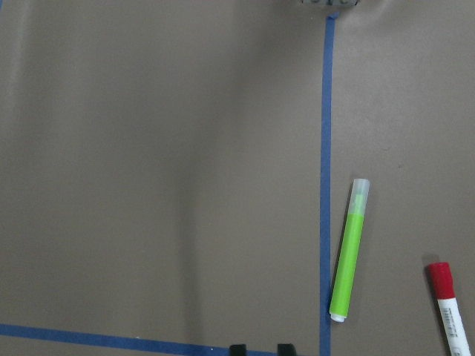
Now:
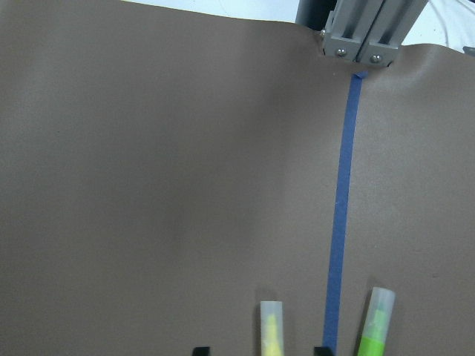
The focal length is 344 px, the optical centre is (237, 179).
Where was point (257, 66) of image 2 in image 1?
[248, 20]
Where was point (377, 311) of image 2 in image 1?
[357, 194]
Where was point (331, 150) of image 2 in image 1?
[314, 82]
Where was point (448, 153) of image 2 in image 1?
[408, 71]
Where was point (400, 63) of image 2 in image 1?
[365, 0]
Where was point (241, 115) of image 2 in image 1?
[240, 63]
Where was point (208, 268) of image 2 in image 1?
[231, 182]
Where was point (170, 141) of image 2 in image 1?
[188, 92]
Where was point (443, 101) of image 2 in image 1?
[403, 29]
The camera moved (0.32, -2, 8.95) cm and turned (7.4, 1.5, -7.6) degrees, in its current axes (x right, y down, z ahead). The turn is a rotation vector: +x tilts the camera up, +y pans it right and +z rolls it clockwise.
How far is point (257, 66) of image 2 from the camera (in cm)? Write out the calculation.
In image 1: (248, 20)
Lens distortion: small
Corrected for the turn = (248, 20) rotated by (-7.4, -1.5, 7.6) degrees = (256, 73)
Parallax in y = 73 − 66 = 7 px, too small to triangulate
Estimated depth ≈ 32.2 cm
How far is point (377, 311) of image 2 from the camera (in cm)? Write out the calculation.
In image 1: (357, 194)
Lens distortion: small
Corrected for the turn = (357, 194) rotated by (-7.4, -1.5, 7.6) degrees = (343, 254)
Parallax in y = 254 − 311 = -57 px
Pixels from centre = 254 − 179 = 75 px
Depth = (focal length × move down − pixels from centre × move ahead) / parallax = (344 × (-2) − 75 × 8.95) / (-57) = (-688 − 671.25) / (-57) = -1359.25 / (-57) = 23.8 cm
